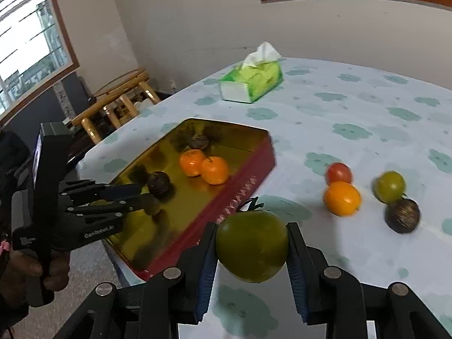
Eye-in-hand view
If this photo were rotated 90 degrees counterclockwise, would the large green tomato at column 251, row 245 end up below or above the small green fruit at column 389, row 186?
Below.
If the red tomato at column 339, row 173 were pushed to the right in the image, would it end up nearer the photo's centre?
No.
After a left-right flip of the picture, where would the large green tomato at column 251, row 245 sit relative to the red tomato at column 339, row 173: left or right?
Right.
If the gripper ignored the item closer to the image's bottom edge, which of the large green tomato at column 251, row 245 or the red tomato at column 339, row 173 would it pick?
The red tomato.
